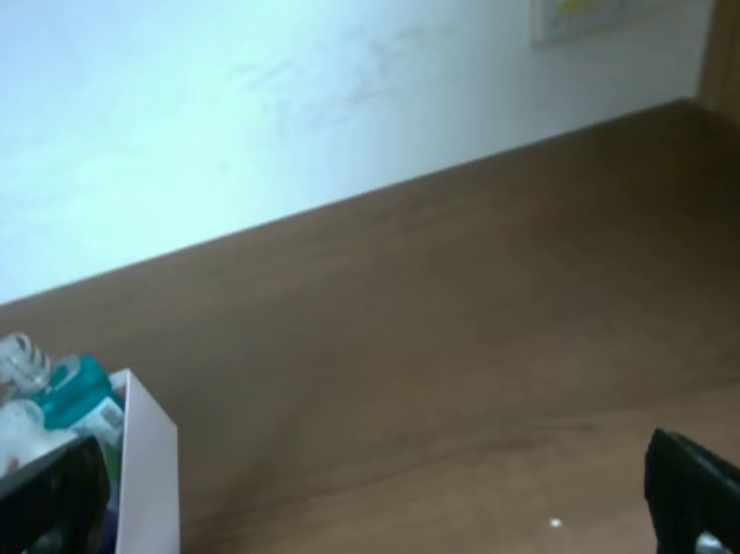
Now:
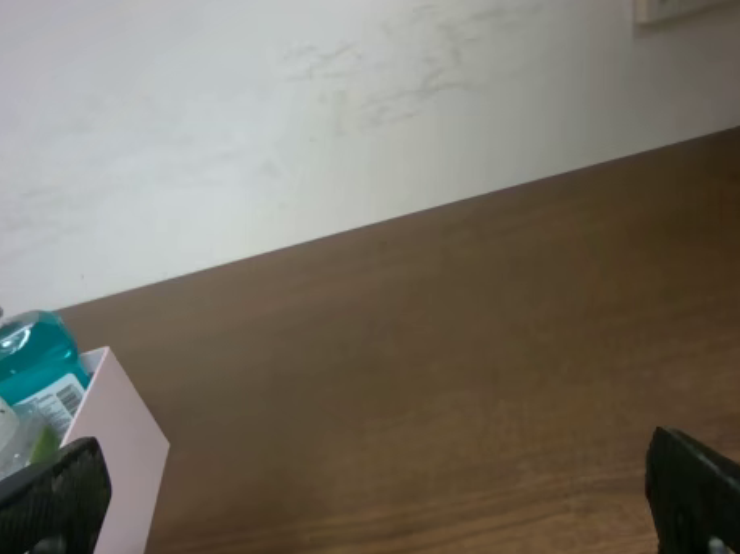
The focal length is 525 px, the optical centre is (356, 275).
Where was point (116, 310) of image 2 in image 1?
[91, 297]
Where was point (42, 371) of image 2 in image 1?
[88, 400]
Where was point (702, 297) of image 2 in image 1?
[560, 295]
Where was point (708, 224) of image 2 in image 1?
[574, 225]
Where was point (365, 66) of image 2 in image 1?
[302, 79]
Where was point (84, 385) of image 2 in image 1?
[120, 406]
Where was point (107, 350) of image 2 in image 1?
[128, 372]
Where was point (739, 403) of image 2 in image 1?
[569, 382]
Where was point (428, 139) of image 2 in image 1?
[358, 137]
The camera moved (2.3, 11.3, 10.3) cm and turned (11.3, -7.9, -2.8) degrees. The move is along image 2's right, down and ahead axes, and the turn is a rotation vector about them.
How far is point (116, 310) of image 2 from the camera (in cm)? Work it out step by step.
In image 1: (91, 297)
Lens distortion: small
With the camera's turn undone = (91, 297) rotated by (-11.3, 7.9, 2.8) degrees = (168, 388)
Parallax in y = 388 - 310 = 78 px
Pixels from centre = 388 - 275 = 113 px
Depth = (focal length · move down - pixels from centre · move ahead) / parallax = (525 · 11.3 - 113 · 10.3) / 78 = (5932.5 - 1163.9) / 78 = 4768.6 / 78 = 61.1 cm
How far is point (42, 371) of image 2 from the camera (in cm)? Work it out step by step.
In image 1: (88, 400)
Lens distortion: small
With the camera's turn undone = (88, 400) rotated by (-11.3, 7.9, 2.8) degrees = (152, 493)
Parallax in y = 493 - 371 = 122 px
Pixels from centre = 493 - 275 = 218 px
Depth = (focal length · move down - pixels from centre · move ahead) / parallax = (525 · 11.3 - 218 · 10.3) / 122 = (5932.5 - 2245.4) / 122 = 3687.1 / 122 = 30.2 cm
